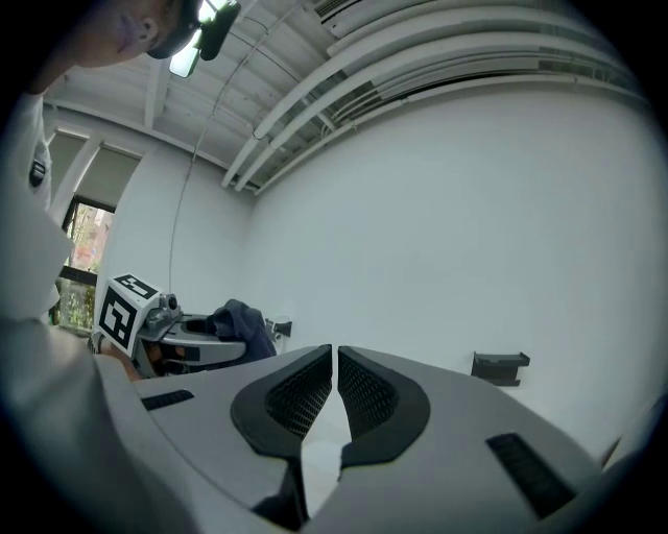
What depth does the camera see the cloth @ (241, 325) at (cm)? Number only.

16.0

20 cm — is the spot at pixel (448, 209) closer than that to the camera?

no

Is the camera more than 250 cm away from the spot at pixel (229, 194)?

no

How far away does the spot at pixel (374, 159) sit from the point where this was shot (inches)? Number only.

32.2

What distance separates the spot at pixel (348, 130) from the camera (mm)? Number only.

1029

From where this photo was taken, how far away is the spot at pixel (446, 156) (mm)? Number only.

560

